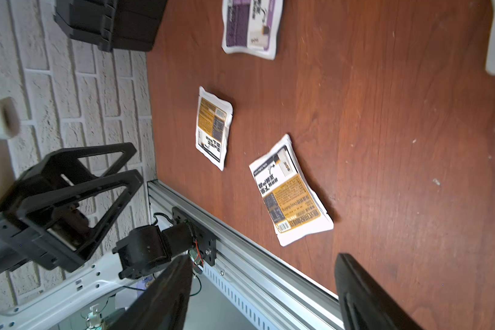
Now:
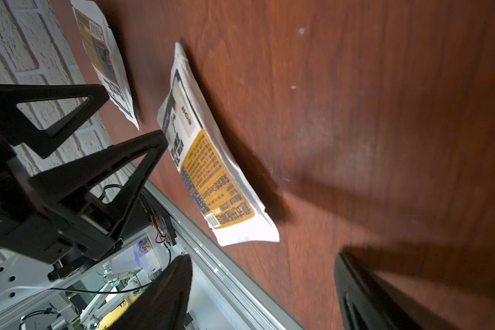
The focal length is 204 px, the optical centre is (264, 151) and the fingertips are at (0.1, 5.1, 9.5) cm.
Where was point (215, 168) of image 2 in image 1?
[300, 192]
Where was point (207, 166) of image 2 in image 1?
[295, 191]
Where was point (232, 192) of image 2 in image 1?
[309, 204]
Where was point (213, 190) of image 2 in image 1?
[294, 204]
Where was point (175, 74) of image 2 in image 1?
[282, 146]
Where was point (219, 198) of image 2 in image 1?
[297, 209]
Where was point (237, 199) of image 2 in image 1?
[311, 208]
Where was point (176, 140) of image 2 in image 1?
[269, 178]
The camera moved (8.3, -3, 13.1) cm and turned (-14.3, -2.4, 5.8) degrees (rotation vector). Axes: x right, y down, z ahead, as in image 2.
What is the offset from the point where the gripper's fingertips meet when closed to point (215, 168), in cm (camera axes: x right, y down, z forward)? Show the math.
Match in image 1: (300, 192)
Lens distortion: small
With the camera's turn undone = (300, 192) rotated by (14.3, 2.4, -5.8) degrees = (310, 137)
Shift in x = 310 - 215 = 95 px
Pixels from centre = 310 - 264 = 46 px
Depth = (focal length * move right - pixels from centre * move ahead) / shift = (204 * 8.3 - 46 * 13.1) / 95 = (1693.2 - 602.6) / 95 = 1090.6 / 95 = 11.5 cm
Right of the camera = (x - centre x) * depth / focal length = (215 - 264) * 11.5 / 204 = -2.8 cm
Down from the camera = (y - centre y) * depth / focal length = (168 - 151) * 11.5 / 204 = 1.0 cm
Offset = (right, down, depth) - fingertips = (-2.8, 1.0, 11.5) - (0.1, 5.1, 9.5) = (-2.9, -4.1, 2.0) cm
Between the fingers? no
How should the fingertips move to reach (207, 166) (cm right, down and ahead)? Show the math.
Match in image 1: (295, 191)
Lens distortion: small
With the camera's turn undone = (295, 191) rotated by (14.3, 2.4, -5.8) degrees = (305, 136)
Shift in x = 305 - 207 = 98 px
Pixels from centre = 305 - 264 = 41 px
Depth = (focal length * move right - pixels from centre * move ahead) / shift = (204 * 8.3 - 41 * 13.1) / 98 = (1693.2 - 537.1) / 98 = 1156.1 / 98 = 11.8 cm
Right of the camera = (x - centre x) * depth / focal length = (207 - 264) * 11.8 / 204 = -3.3 cm
Down from the camera = (y - centre y) * depth / focal length = (166 - 151) * 11.8 / 204 = 0.9 cm
Offset = (right, down, depth) - fingertips = (-3.3, 0.9, 11.8) - (0.1, 5.1, 9.5) = (-3.4, -4.2, 2.3) cm
Between the fingers? no
